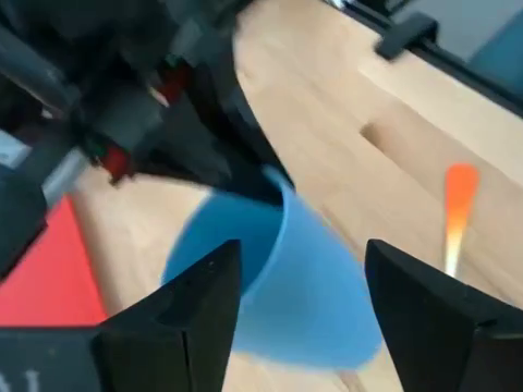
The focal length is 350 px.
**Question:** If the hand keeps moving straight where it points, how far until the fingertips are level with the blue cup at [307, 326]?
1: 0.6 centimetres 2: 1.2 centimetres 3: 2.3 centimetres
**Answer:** 3

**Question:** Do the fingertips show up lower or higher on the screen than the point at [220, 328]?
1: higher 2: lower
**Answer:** 1

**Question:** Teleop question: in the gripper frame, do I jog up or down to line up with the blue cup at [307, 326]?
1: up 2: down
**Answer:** 2

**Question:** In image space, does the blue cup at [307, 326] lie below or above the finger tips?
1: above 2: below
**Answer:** 2

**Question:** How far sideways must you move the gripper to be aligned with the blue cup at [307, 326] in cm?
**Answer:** right 0.4 centimetres

